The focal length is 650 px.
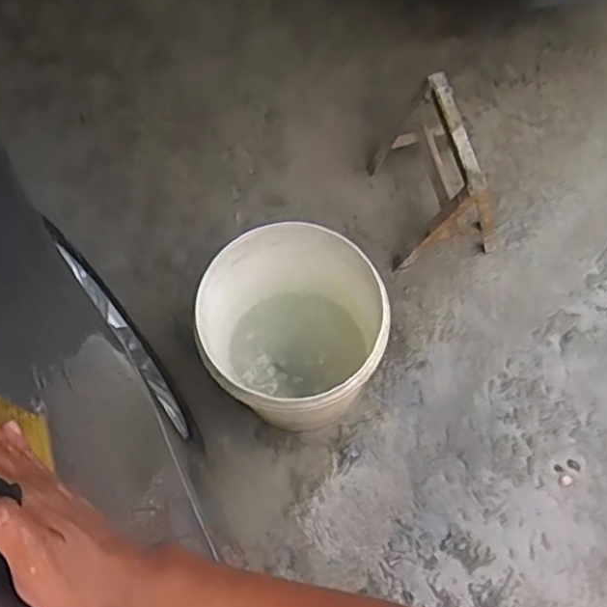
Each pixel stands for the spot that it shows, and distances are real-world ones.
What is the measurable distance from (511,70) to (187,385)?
1.08 metres

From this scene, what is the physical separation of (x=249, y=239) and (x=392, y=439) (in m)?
0.54

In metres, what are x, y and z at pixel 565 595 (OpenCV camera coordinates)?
(0.508, 0.569, 1.236)

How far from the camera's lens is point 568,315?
1.43m

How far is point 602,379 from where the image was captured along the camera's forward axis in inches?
55.01

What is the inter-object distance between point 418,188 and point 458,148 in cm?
24.7

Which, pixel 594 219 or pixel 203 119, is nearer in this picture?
pixel 594 219

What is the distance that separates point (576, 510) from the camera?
4.258 feet

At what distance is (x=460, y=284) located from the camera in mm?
1438

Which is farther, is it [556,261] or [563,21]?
[563,21]

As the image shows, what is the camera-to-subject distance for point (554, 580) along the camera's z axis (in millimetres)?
1251

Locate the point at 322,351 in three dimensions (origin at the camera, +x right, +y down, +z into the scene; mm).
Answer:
(38, 97, 1285)

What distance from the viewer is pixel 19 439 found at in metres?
0.43

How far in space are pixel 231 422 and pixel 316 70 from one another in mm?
817

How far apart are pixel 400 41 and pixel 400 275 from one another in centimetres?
68.8

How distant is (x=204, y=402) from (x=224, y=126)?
0.69 meters

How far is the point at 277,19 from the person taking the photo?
5.927ft

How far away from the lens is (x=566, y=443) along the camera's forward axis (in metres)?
1.35

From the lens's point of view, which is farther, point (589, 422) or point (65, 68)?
point (65, 68)

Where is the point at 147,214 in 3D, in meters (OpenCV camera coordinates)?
(-0.366, -0.206, 1.513)

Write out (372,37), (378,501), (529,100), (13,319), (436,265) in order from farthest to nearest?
(372,37)
(529,100)
(436,265)
(378,501)
(13,319)

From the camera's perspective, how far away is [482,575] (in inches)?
49.60

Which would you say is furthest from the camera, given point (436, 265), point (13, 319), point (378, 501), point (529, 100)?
point (529, 100)
